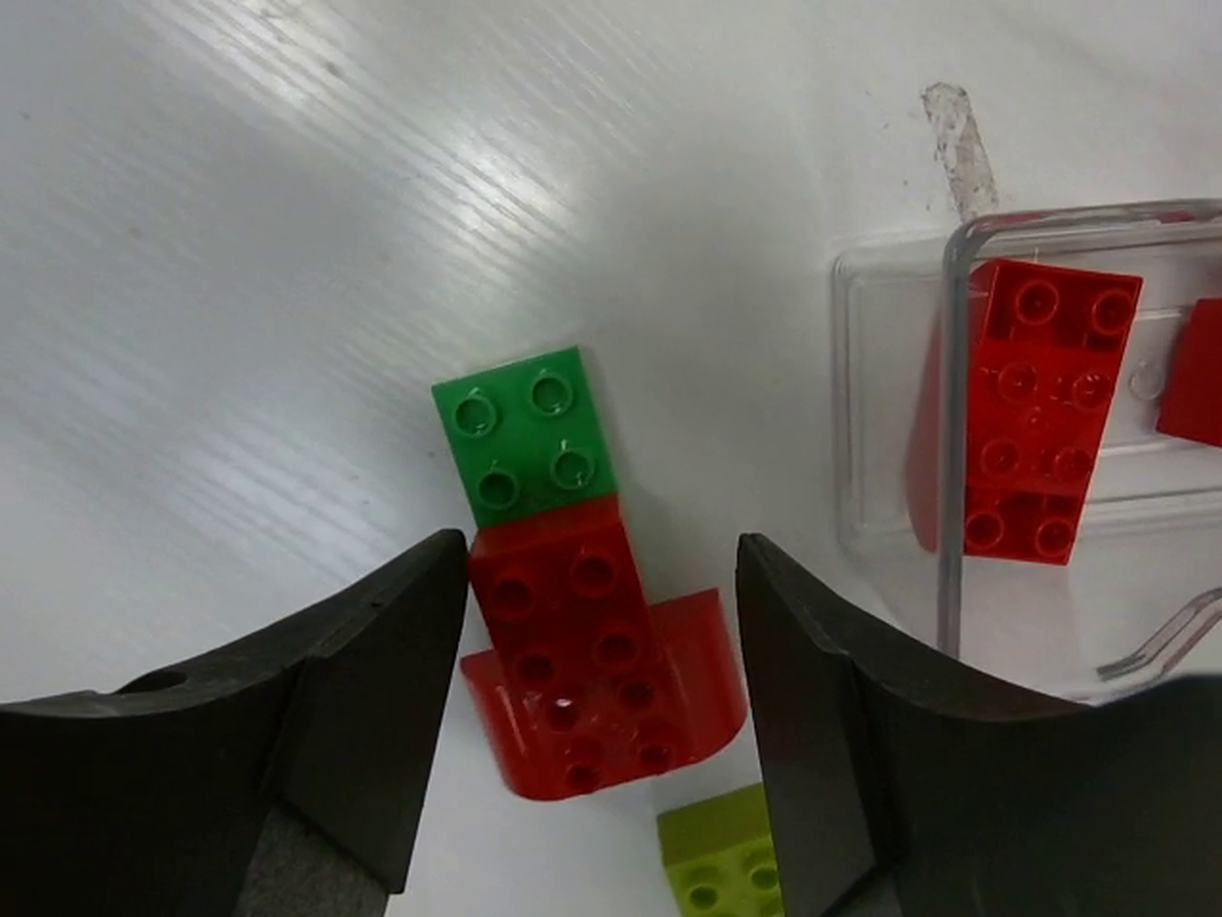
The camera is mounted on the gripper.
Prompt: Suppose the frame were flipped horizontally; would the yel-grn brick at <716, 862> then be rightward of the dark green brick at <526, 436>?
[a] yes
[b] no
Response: [b] no

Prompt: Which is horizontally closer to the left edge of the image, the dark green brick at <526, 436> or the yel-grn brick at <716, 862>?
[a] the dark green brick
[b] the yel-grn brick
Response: [a] the dark green brick

